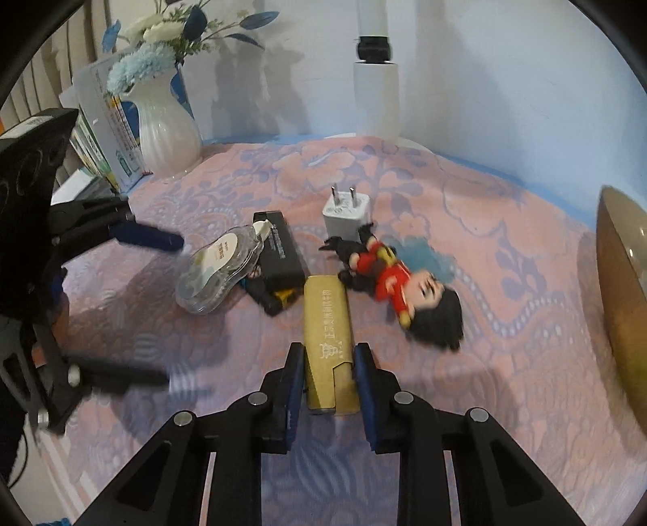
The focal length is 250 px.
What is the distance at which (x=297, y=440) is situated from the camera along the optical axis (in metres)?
0.10

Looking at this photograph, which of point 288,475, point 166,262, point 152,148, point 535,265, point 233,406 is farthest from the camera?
point 152,148

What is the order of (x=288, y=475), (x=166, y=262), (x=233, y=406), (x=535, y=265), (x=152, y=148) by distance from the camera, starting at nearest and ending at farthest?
(x=233, y=406) < (x=288, y=475) < (x=535, y=265) < (x=166, y=262) < (x=152, y=148)

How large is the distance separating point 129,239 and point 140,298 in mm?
62

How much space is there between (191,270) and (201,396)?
0.08 metres

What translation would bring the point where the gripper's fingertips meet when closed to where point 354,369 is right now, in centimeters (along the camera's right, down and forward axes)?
(1.2, 0.2, -1.9)

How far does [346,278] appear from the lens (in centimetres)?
13.9

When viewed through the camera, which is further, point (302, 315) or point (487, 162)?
point (487, 162)

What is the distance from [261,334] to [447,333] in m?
0.10

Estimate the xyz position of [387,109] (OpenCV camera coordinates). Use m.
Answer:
(0.061, -0.175, 0.197)

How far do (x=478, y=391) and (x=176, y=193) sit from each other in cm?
34.8

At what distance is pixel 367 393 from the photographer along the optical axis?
82 mm

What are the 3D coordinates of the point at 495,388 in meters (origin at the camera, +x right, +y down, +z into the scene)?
(0.090, 0.055, 0.102)

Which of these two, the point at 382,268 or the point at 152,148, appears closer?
the point at 382,268

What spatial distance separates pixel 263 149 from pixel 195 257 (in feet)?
0.65

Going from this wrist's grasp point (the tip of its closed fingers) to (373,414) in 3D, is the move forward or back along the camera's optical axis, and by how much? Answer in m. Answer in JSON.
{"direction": "back", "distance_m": 0.057}

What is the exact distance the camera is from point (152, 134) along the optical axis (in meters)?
0.22

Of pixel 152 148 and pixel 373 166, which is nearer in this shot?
pixel 373 166

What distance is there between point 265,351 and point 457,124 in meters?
0.33

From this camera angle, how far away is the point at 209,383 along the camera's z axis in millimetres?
121

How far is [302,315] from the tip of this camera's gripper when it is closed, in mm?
28

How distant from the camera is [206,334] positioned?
0.460ft

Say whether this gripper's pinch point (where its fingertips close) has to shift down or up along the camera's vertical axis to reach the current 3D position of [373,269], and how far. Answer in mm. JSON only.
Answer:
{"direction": "up", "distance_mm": 44}

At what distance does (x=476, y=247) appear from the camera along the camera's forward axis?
0.521ft

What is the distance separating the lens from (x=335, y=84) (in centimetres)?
25.8

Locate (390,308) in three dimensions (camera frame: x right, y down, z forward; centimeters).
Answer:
(3.7, 1.3, 14.0)

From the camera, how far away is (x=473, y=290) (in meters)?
0.14
